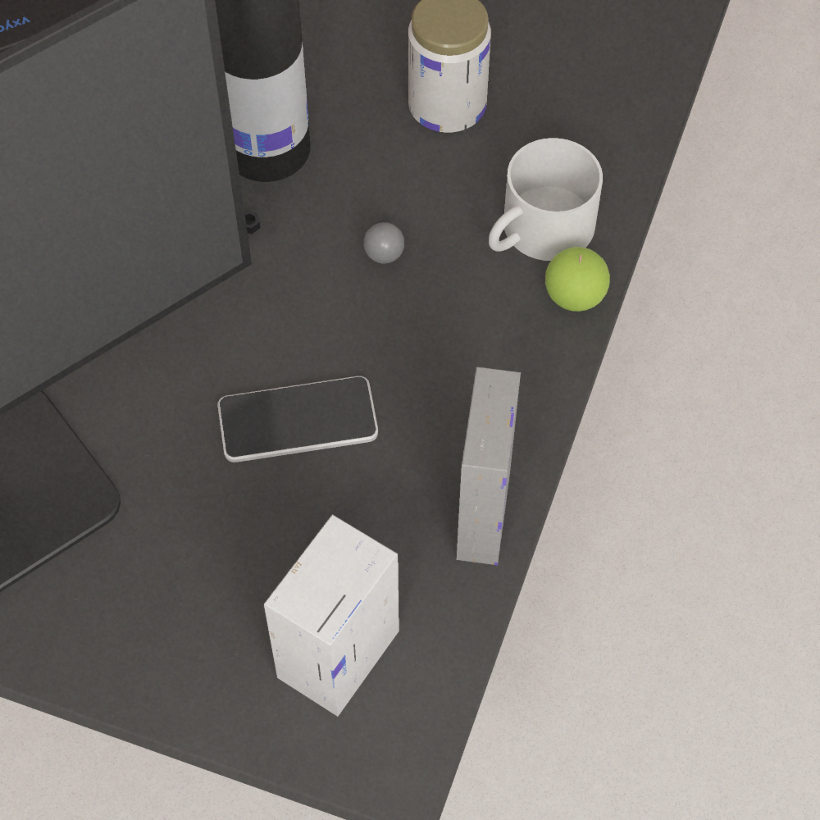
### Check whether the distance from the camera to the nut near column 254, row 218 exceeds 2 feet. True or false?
true

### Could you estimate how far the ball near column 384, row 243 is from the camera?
In this image, the depth of the ball near column 384, row 243 is roughly 5 feet.

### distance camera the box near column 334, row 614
From the lens, the box near column 334, row 614 is about 4 feet away.

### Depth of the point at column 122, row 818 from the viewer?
The point at column 122, row 818 appears at a camera distance of 7 feet.

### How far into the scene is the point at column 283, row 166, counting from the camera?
From the look of it, the point at column 283, row 166 is 6 feet from the camera.

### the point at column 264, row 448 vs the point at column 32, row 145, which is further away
Of the point at column 264, row 448 and the point at column 32, row 145, the more distant from the viewpoint is the point at column 264, row 448.

